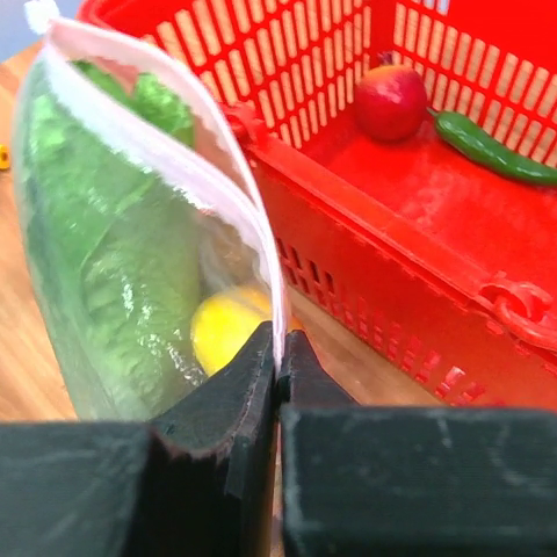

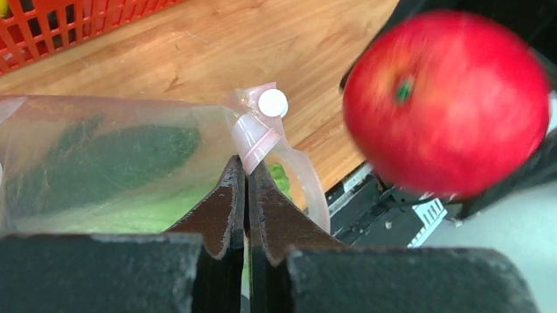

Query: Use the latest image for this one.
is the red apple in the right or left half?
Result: right
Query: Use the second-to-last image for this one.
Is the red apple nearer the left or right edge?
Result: right
